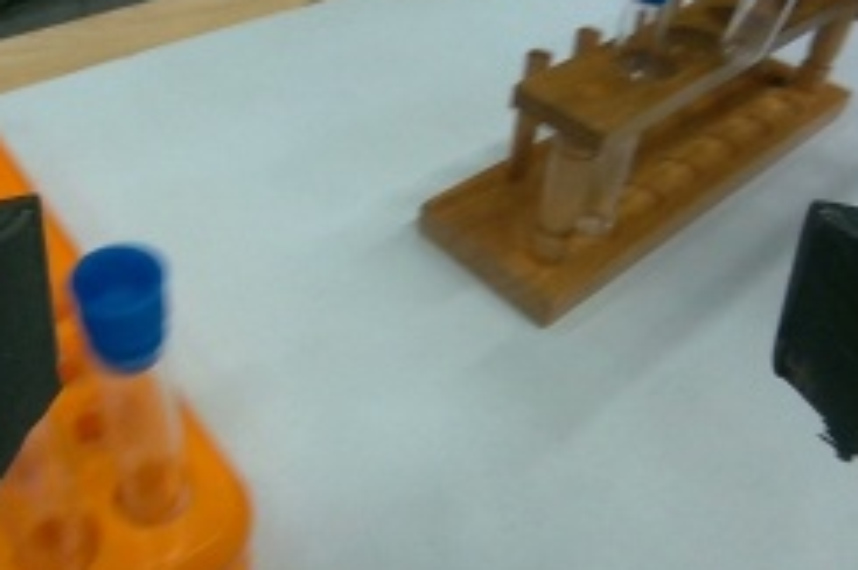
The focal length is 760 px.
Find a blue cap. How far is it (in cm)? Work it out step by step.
Pixel: (117, 274)
Edges: (117, 246), (117, 368)
Size in pixels = 368 − 246 = 122 px
Actual size ≈ 2.1 cm
Distance = focal length × actual size ÷ size in pixels = 760 × 2.1 ÷ 122 = 13.1 cm
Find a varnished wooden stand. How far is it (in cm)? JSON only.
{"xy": [656, 173], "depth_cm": 32.5}
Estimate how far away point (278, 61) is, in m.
0.42
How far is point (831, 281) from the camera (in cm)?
7.8
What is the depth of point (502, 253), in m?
0.28
